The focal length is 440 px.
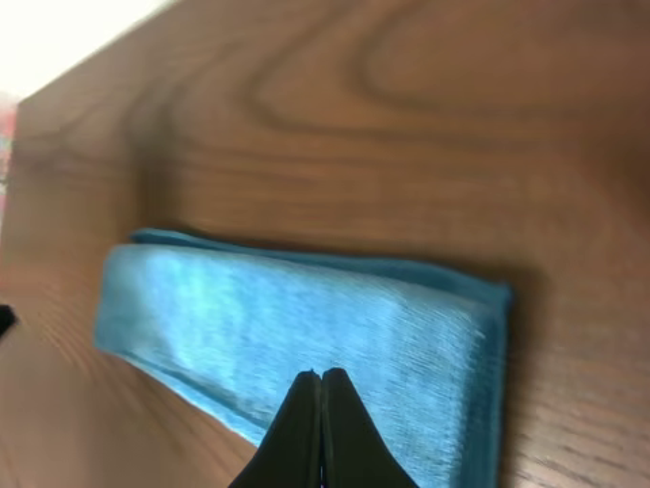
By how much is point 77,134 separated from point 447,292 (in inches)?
19.90

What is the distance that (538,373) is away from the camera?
151 mm

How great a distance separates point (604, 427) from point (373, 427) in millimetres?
109

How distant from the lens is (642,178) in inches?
5.32

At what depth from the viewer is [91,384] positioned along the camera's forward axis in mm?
422

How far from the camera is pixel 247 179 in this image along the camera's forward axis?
10.76 inches

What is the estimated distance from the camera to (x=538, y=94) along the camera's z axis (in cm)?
15.8

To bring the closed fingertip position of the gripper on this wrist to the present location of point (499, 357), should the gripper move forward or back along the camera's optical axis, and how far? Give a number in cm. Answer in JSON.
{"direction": "forward", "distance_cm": 6.4}

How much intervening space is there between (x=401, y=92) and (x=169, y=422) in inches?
10.67

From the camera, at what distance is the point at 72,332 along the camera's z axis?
471 mm

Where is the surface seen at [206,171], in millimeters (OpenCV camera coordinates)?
(-83, -51, 307)

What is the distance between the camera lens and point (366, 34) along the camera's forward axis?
21.5 cm

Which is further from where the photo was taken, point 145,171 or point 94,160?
point 94,160

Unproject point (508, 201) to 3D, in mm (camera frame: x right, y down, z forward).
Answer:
(67, -16, 162)

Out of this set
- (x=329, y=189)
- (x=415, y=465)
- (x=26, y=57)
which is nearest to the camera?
(x=415, y=465)

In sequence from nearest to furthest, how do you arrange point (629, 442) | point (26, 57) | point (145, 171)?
1. point (629, 442)
2. point (145, 171)
3. point (26, 57)

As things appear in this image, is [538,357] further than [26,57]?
No

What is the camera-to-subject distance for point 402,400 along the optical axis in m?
0.176

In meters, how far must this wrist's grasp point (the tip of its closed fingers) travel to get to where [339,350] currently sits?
0.106

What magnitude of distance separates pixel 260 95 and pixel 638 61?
0.636 feet

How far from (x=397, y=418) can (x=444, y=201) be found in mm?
89

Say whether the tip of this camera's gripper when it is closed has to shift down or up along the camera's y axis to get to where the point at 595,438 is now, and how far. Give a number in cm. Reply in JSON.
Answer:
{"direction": "down", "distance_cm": 2.6}

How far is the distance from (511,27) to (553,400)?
135 millimetres

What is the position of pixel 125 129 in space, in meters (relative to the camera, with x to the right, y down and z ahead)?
(-0.191, -0.109, 0.413)

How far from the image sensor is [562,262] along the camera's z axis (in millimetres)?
148

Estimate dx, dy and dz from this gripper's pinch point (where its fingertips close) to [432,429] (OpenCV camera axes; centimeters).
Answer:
(4.3, 3.5, 7.2)
